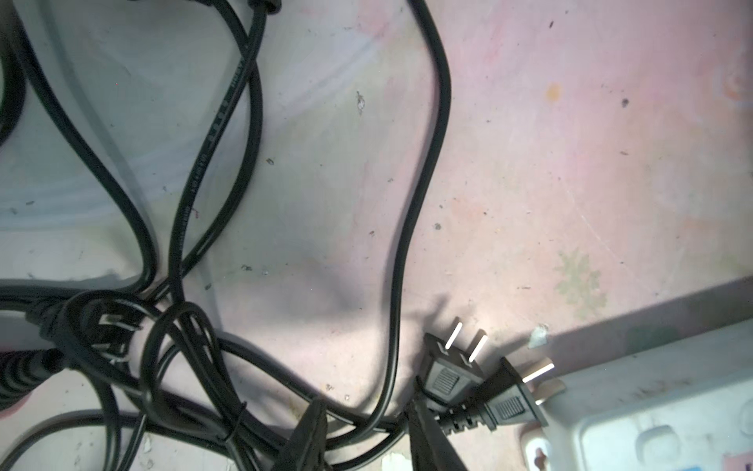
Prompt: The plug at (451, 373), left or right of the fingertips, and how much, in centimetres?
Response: right: 3.9 cm

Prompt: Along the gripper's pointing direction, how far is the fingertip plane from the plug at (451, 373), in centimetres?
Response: 2.4 cm

